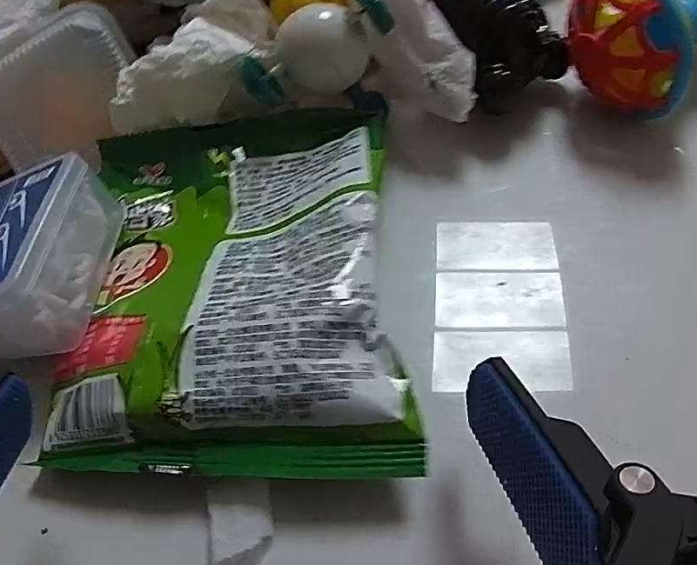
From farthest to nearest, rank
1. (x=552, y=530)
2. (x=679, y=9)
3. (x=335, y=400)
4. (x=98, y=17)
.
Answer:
(x=98, y=17) → (x=679, y=9) → (x=335, y=400) → (x=552, y=530)

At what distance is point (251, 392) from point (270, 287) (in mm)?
31

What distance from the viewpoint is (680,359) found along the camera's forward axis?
0.473ft

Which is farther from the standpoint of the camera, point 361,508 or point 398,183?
point 398,183

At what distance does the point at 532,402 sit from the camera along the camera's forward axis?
9.8cm

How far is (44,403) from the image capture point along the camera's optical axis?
0.505 feet

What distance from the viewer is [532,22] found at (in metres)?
0.187

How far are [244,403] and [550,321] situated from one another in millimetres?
96

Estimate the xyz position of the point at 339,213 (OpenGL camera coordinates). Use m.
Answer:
(-0.002, 0.020, -0.153)

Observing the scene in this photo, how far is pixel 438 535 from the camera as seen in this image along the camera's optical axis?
125 millimetres

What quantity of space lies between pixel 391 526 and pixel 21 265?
122mm

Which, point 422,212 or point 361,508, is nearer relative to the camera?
point 361,508

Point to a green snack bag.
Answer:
(270,281)

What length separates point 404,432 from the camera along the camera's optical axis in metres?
0.122

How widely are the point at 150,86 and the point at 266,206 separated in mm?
64

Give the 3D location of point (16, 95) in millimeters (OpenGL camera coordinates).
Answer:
(-131, 74, -175)

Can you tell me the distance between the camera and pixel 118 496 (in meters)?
0.136

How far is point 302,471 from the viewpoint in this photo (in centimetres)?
12.1
